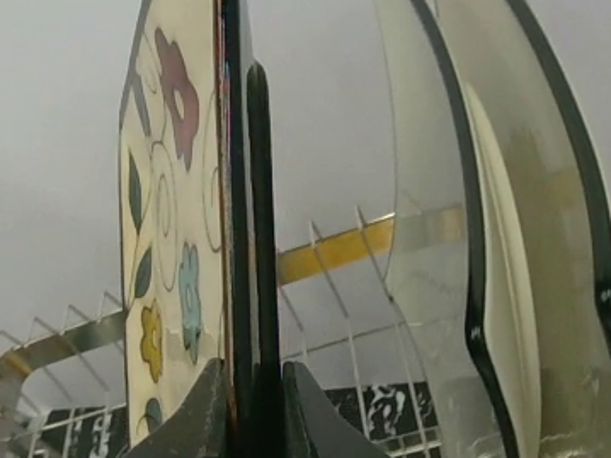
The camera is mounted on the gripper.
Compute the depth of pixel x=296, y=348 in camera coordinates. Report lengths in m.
about 0.730 m
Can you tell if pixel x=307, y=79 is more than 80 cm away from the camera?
no
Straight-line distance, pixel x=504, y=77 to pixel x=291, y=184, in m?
about 0.388 m
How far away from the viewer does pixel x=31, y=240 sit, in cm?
about 65.8 cm
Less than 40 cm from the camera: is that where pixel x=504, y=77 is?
yes
